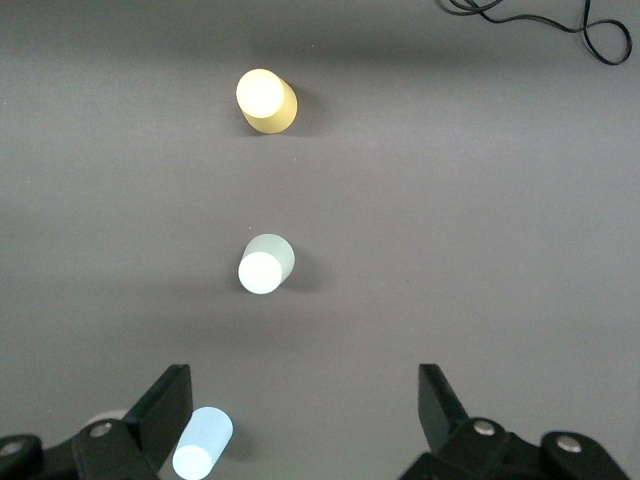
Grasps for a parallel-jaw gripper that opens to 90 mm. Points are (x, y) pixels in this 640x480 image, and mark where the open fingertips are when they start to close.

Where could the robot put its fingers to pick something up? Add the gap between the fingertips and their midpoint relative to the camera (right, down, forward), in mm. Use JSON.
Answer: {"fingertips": [[244, 123], [291, 80]], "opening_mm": 79, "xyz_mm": [-69, -176, 487]}

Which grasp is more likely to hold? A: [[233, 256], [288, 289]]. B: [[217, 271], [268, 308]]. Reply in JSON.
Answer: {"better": "A", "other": "slips"}

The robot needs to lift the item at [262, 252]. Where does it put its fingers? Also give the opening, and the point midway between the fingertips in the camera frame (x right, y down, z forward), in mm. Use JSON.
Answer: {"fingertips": [[241, 248], [290, 281]], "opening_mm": 78, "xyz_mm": [-75, 32, 518]}

